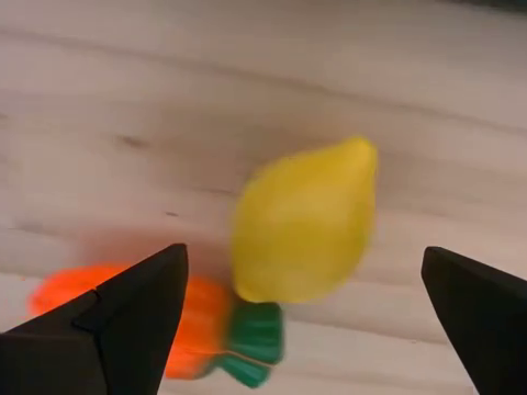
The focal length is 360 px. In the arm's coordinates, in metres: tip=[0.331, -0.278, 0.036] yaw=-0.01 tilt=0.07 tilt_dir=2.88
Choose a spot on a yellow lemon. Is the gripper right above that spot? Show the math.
Yellow lemon: pixel (303, 219)
Going straight down, the gripper lands at: (303, 261)
Gap right in the image ≈ 0.000 m
Gap up in the image ≈ 0.014 m
Image right, in the arm's axes = (cos(yaw), sin(yaw)) = (cos(-0.01), sin(-0.01)) = (1.000, -0.010)
Image up, in the arm's axes = (-sin(yaw), cos(yaw)) = (0.010, 1.000)
Move = gap right × image right + gap up × image up = 0.000 × (1.000, -0.010) + 0.014 × (0.010, 1.000) = (0.000, 0.014) m
New position = tip + move = (0.331, -0.278) + (0.000, 0.014) = (0.331, -0.264) m
Distance to move = √(0.000² + 0.014²) = 0.014 m
Lined up (within 0.02 m)? 0.014 < 0.02, so yes
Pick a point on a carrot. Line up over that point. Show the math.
Carrot: pixel (205, 324)
Going straight down, the gripper lands at: (303, 261)
Gap right in the image ≈ -0.033 m
Gap up in the image ≈ -0.026 m
Image right, in the arm's axes = (cos(yaw), sin(yaw)) = (cos(-0.01), sin(-0.01)) = (1.000, -0.010)
Image up, in the arm's axes = (-sin(yaw), cos(yaw)) = (0.010, 1.000)
Move = gap right × image right + gap up × image up = -0.033 × (1.000, -0.010) + (-0.026) × (0.010, 1.000) = (-0.033, -0.026) m
New position = tip + move = (0.331, -0.278) + (-0.033, -0.026) = (0.298, -0.304) m
Distance to move = √((-0.033)² + (-0.026)²) = 0.042 m
Lined up before the move (within 0.02 m)? 0.042 ≥ 0.02, so no
